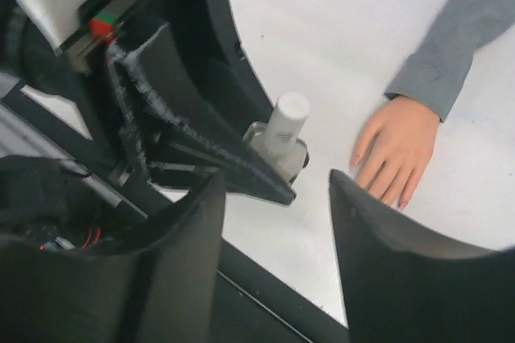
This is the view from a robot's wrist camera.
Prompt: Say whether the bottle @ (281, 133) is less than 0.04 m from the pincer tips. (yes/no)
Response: yes

